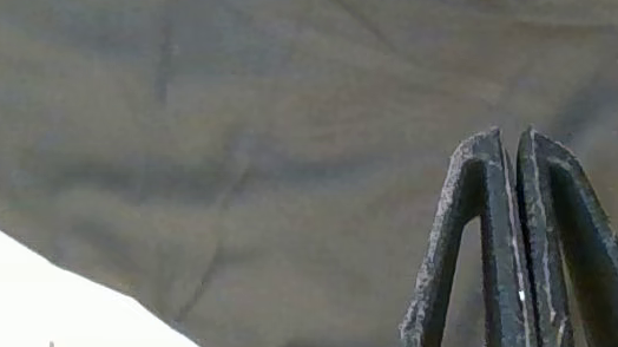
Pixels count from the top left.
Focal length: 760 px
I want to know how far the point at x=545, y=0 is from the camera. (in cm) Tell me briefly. The range from the camera to the point at x=545, y=0 is 16.8 centimetres.
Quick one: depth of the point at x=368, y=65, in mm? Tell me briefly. In this image, the depth of the point at x=368, y=65 is roughly 195 millimetres.
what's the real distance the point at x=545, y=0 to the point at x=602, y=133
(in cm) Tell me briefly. distance from the point at x=545, y=0 to the point at x=602, y=133 is roughly 3.3 centimetres
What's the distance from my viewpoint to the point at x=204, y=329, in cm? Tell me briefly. The point at x=204, y=329 appears at a camera distance of 23.7 centimetres.
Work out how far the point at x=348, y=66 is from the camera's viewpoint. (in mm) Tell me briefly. The range from the camera to the point at x=348, y=66 is 198 millimetres.
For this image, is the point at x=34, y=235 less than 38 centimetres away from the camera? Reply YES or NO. YES
